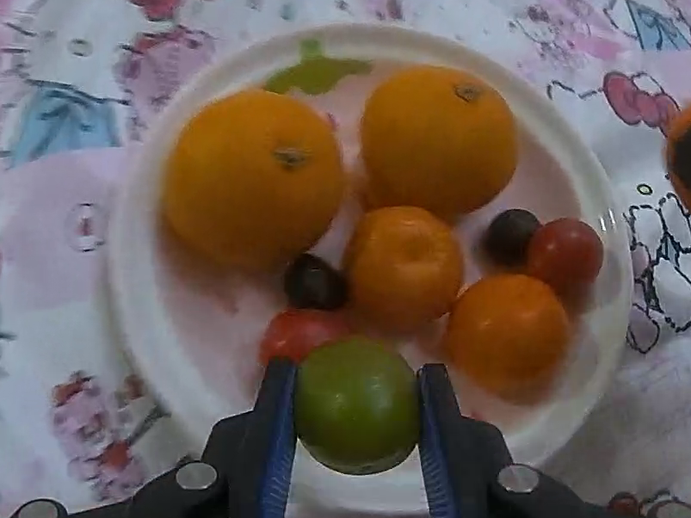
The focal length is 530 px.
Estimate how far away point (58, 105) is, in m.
0.195
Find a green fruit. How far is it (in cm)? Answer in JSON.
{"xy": [358, 391], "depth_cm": 10.3}
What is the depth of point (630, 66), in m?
0.247
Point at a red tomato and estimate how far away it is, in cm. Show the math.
Location: (296, 329)
Opposite edges: (261, 340), (348, 328)
Span in pixels = √((348 - 261)² + (340 - 328)²) = 88 px
Physical span ≈ 2.9 cm
Depth = focal length · physical span / span in pixels = 530 · 2.9 / 88 = 17.5 cm
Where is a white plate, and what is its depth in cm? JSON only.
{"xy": [157, 349], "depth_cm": 16.1}
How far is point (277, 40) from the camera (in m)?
0.215
